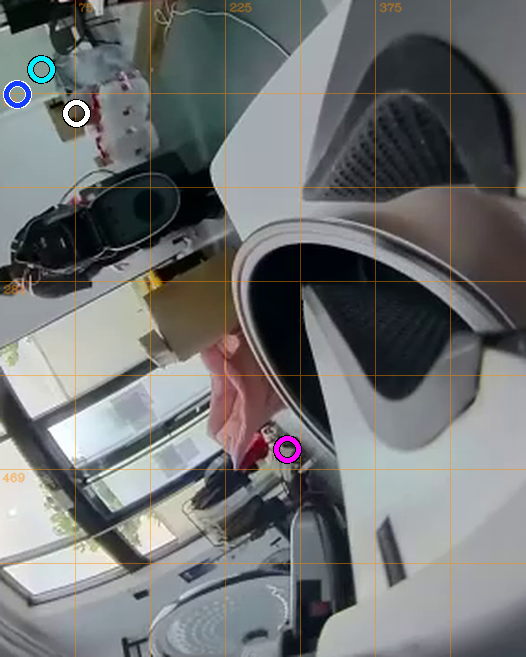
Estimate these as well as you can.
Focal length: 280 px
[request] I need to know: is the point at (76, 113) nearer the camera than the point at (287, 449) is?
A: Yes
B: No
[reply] A
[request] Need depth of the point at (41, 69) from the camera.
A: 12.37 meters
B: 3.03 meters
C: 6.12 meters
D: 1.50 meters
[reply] D
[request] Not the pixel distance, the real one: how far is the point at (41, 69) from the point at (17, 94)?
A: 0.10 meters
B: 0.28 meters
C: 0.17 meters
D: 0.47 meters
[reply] D
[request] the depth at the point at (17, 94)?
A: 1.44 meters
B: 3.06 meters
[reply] A
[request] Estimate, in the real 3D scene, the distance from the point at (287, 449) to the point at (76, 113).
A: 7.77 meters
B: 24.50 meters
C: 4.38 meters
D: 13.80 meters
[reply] C
